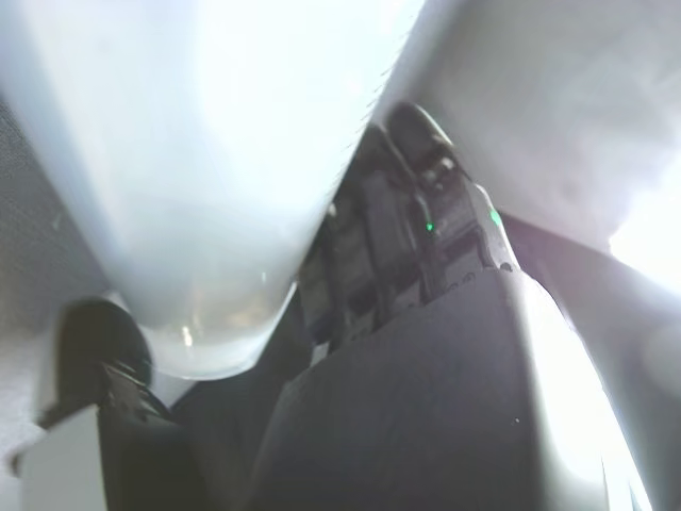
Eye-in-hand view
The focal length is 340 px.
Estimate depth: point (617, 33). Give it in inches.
~10.0 in

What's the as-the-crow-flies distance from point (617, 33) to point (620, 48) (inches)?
~0.5 in

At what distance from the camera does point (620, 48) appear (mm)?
~260 mm

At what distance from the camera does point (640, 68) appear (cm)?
~26.3 cm

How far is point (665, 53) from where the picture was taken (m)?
~0.250 m

